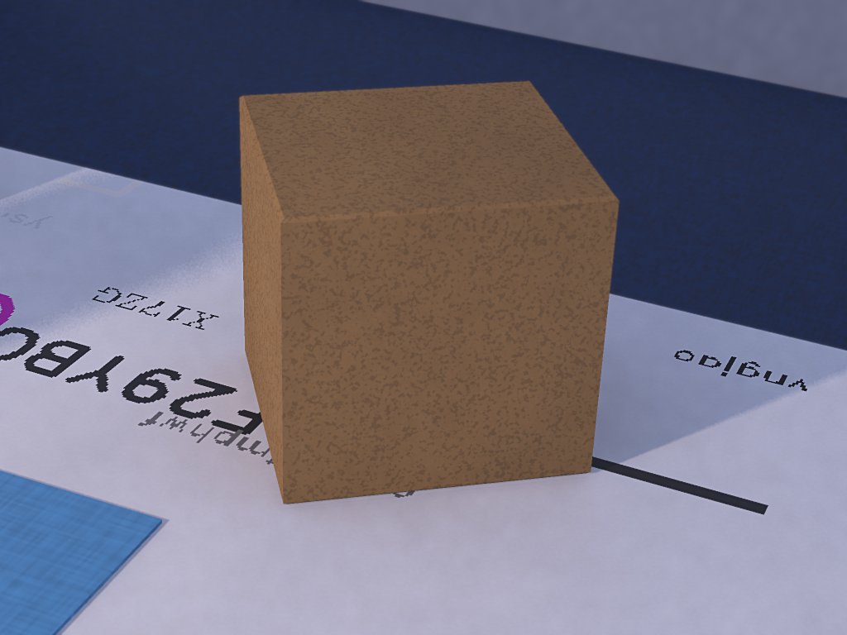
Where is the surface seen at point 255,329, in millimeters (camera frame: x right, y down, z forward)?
(-39, 3, 378)

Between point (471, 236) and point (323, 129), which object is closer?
point (471, 236)

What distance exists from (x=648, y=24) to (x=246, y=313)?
2594mm

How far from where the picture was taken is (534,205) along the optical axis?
328 millimetres

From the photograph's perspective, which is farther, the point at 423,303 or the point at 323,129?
the point at 323,129

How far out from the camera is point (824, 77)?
2793 millimetres

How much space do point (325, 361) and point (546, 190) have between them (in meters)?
0.06

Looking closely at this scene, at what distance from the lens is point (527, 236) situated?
33.1 cm

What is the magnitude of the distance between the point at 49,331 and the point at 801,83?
2551 mm

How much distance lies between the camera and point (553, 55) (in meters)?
2.92

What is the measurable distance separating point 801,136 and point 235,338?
234.1 centimetres

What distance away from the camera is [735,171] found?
250.8 centimetres

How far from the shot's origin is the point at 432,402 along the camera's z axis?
34.6 cm

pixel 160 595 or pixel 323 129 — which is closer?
pixel 160 595

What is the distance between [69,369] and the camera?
0.40 meters

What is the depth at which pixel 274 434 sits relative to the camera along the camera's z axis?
35.7cm

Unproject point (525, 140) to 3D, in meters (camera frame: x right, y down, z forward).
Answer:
(0.022, -0.038, 0.354)
